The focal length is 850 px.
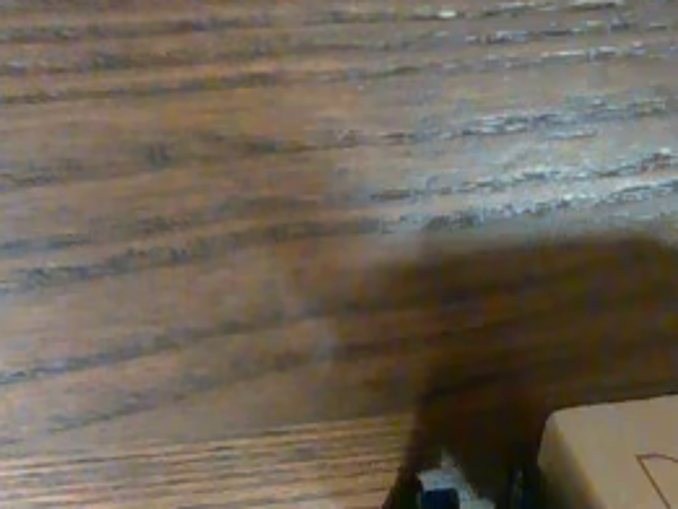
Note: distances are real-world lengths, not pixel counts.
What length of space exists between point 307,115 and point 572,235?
0.096 ft

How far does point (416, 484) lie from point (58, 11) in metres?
0.058

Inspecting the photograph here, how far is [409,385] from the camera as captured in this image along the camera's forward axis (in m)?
0.088

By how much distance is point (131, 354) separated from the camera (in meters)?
0.081

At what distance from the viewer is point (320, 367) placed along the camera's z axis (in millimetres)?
85

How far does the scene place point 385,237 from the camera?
0.079 metres

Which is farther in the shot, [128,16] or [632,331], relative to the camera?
[632,331]

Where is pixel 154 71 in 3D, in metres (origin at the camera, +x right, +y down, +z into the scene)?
(-0.014, -0.015, 0.069)

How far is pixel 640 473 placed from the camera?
84 mm

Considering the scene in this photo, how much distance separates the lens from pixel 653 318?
0.089 metres

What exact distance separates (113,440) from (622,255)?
0.054 m

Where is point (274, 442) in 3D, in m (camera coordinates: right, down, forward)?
(-0.006, 0.019, 0.089)

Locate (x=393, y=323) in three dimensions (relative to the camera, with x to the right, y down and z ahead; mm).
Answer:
(6, 7, 84)

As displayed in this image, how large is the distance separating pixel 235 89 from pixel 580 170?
0.108 feet

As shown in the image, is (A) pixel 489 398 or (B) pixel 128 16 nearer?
(B) pixel 128 16

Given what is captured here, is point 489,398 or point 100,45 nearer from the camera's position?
point 100,45

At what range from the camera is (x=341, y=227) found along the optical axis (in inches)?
3.07

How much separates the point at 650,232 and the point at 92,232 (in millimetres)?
53

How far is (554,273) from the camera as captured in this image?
84 millimetres

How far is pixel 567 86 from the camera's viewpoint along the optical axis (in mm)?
74
